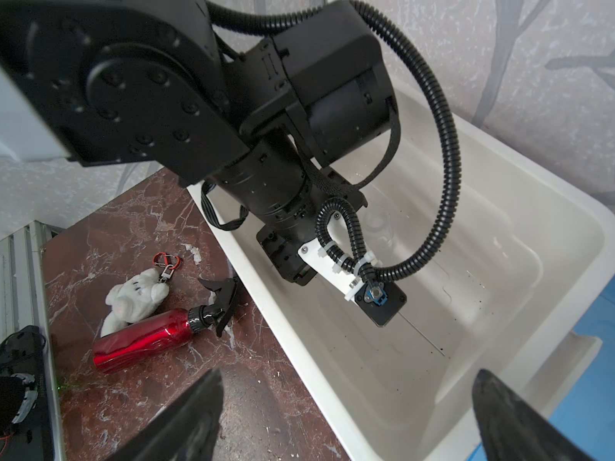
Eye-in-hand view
Prompt: After going 12 inches forward, am I still short of the white bin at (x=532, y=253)?
Response: No.

Prompt: Left of the end effector or right of it, where's the white bin?
Response: Right.

